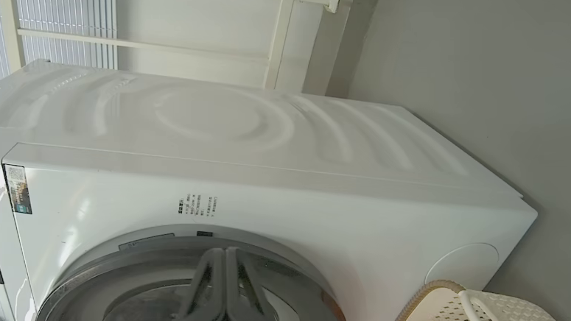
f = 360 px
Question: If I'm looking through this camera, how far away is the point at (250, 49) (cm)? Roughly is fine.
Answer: Depth: 140 cm.

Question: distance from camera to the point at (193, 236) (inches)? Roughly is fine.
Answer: The point at (193, 236) sits about 17 in away.

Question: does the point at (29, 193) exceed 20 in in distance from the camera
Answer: No

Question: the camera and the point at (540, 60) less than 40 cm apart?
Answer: No

